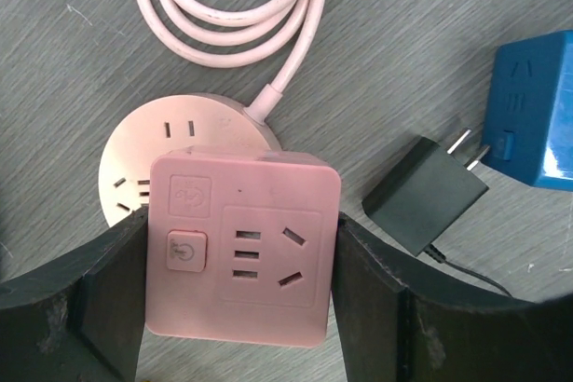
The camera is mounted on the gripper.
Interpolating halfway from the blue plug toward the pink square plastic plug block seen at (241, 226), is the new point to the left or right of where you started? Return JSON.
Answer: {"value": "left"}
Mirror the photo across its vertical centre line. From the pink square plastic plug block seen at (241, 226), which way is the blue plug now, left or right? Return JSON.
Answer: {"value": "left"}
After turning the picture upside down, would the blue plug end up nearer the bottom edge than the pink square plastic plug block seen at (241, 226)? Return JSON.
Answer: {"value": "yes"}
